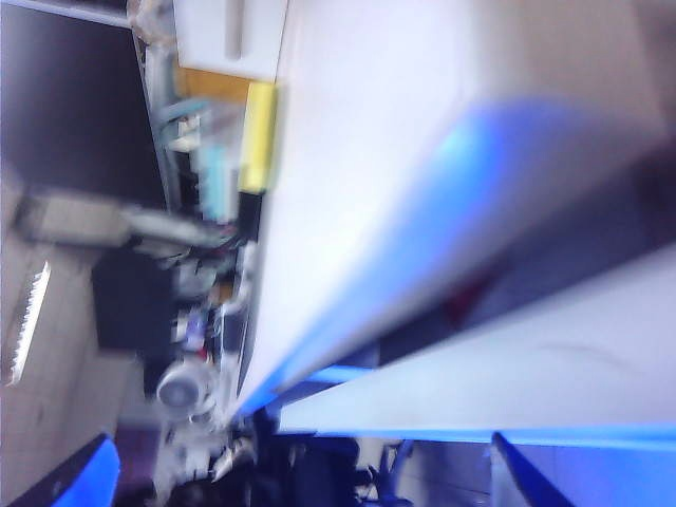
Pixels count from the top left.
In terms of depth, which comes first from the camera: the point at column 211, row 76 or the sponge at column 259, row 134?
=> Looks like the sponge at column 259, row 134.
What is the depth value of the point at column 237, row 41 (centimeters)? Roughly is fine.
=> Estimated at 58 cm.
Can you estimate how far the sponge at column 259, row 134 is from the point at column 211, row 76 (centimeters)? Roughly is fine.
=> approx 19 cm
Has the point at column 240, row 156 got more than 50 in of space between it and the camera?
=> No
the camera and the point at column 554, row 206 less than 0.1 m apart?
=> Yes
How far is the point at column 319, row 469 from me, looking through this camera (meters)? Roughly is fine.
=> Maybe 1.59 m.
